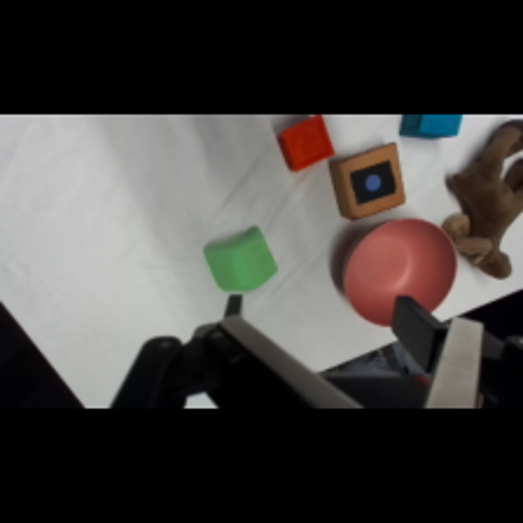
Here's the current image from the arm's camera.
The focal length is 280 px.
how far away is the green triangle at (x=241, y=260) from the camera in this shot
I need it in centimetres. 42.2 cm
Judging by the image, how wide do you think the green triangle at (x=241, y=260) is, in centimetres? 10.1 cm
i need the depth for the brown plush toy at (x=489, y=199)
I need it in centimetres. 42.1 cm
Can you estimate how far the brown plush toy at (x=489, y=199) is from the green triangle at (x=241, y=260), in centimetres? 38.0 cm
